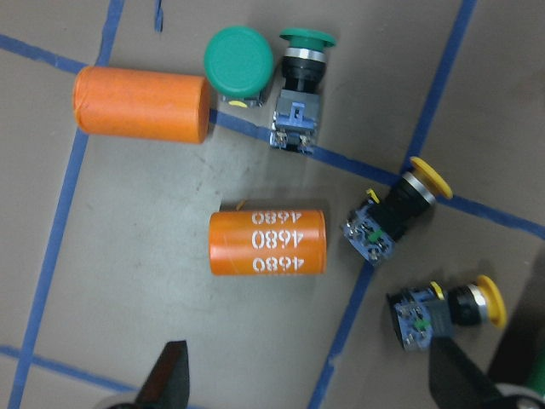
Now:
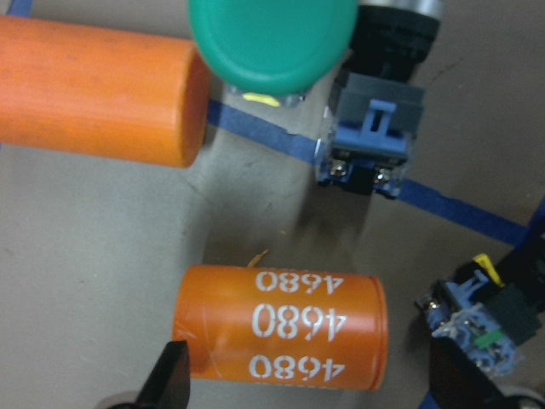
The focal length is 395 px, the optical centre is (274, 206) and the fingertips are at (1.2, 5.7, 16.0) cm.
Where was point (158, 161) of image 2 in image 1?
[186, 140]
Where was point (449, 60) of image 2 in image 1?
[341, 81]
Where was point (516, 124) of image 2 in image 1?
[382, 115]
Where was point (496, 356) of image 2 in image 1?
[382, 246]
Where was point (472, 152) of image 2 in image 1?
[360, 132]
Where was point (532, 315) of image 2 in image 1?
[400, 221]
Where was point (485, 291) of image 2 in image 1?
[372, 209]
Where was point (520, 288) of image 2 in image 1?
[392, 206]
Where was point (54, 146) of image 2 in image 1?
[130, 134]
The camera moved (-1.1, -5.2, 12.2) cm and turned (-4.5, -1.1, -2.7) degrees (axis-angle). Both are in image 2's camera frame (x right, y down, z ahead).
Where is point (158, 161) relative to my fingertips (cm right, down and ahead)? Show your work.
Same point in image 1: (186, 140)
Lens distortion: small
Corrected for the turn = (186, 140) rotated by (4.5, 1.1, 2.7) degrees = (196, 104)
Disparity in y = 104 - 161 = -57 px
Pixels from centre = 104 - 206 = -102 px
Depth = (focal length * move down - pixels from centre * move ahead) / disparity = (395 * (-5.2) - (-102) * 12.2) / (-57) = (-2054 - (-1244.4)) / (-57) = -809.6 / (-57) = 14.2 cm
Right of the camera = (x - centre x) * depth / focal length = (158 - 274) * 14.2 / 395 = -4.2 cm
Down from the camera = (y - centre y) * depth / focal length = (161 - 206) * 14.2 / 395 = -1.6 cm
Offset = (right, down, depth) - fingertips = (-4.2, -1.6, 14.2) - (1.2, 5.7, 16.0) = (-5.4, -7.3, -1.8) cm
Would the fingertips close on that exact spot? no
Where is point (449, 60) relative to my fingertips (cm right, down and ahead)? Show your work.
Same point in image 1: (341, 81)
Lens distortion: small
Corrected for the turn = (341, 81) rotated by (4.5, 1.1, 2.7) degrees = (358, 49)
Disparity in x = 358 - 449 = -91 px
Pixels from centre = 358 - 274 = 84 px
Depth = (focal length * move right - pixels from centre * move ahead) / disparity = (395 * (-1.1) - 84 * 12.2) / (-91) = (-434.5 - 1024.8) / (-91) = -1459.3 / (-91) = 16.0 cm
Right of the camera = (x - centre x) * depth / focal length = (449 - 274) * 16.0 / 395 = 7.1 cm
Down from the camera = (y - centre y) * depth / focal length = (60 - 206) * 16.0 / 395 = -5.9 cm
Offset = (right, down, depth) - fingertips = (7.1, -5.9, 16.0) - (1.2, 5.7, 16.0) = (5.9, -11.6, 0.0) cm
Would the fingertips close on that exact spot? no
